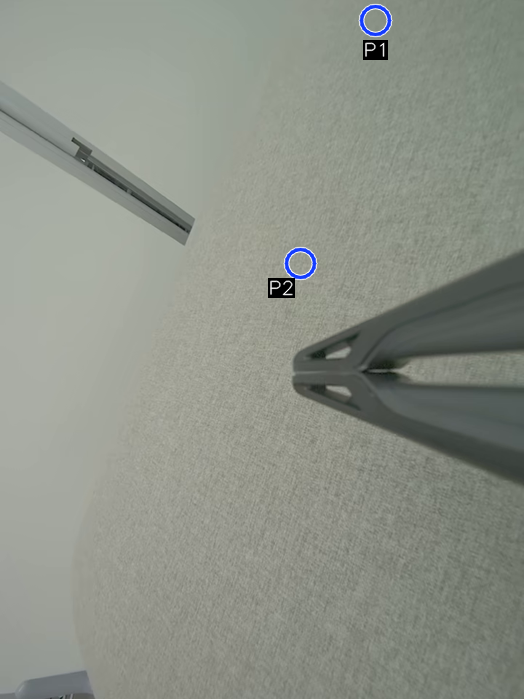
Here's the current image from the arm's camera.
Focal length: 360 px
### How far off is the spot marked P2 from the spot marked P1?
21.2 cm

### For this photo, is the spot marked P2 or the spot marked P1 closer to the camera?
The spot marked P2

